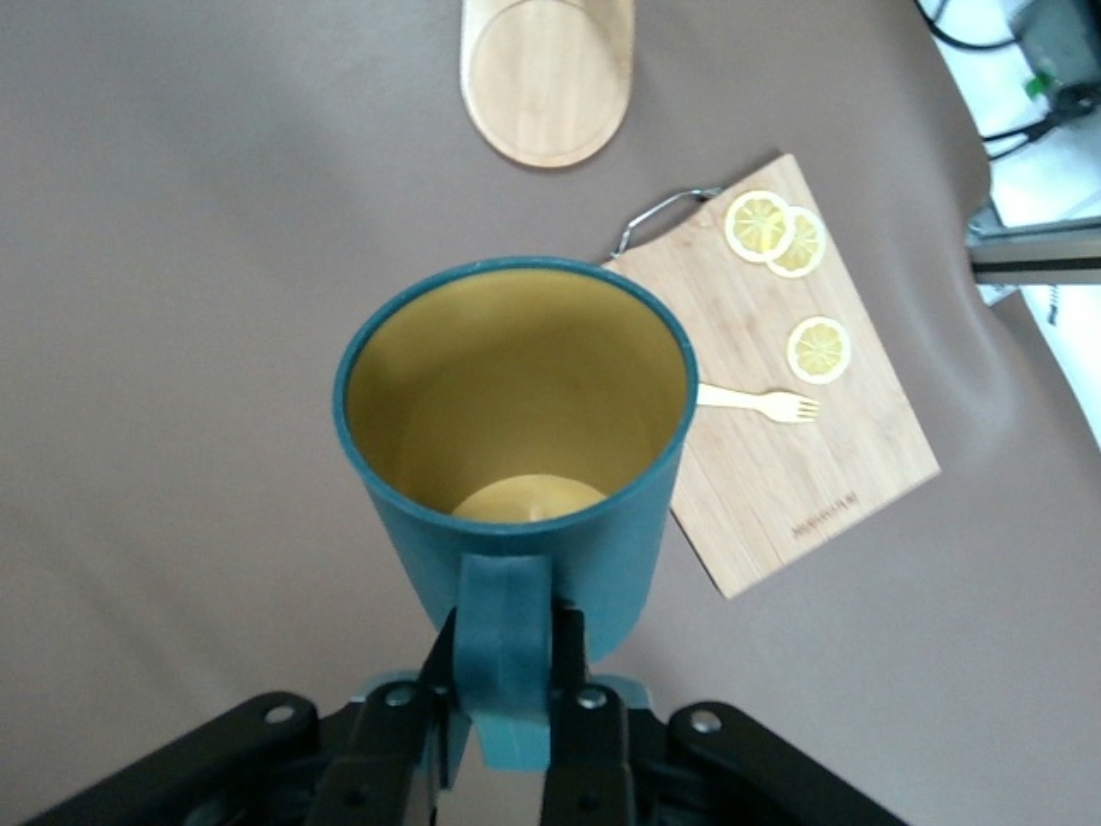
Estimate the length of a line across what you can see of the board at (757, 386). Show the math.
Physical size: about 32.7 cm
Edges: (681, 222), (828, 537)
Apparent size = sqrt((828 - 681)^2 + (537 - 222)^2) = 348 px
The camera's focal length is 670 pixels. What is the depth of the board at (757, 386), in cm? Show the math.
Distance from the camera = focal length * physical size / apparent size = 670 * 32.7 / 348 = 63.0 cm
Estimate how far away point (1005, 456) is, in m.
0.644
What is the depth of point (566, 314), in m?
0.194
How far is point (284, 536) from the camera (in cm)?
59.3
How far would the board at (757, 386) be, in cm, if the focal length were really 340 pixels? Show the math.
Distance from the camera = focal length * physical size / apparent size = 340 * 32.7 / 348 = 31.9 cm
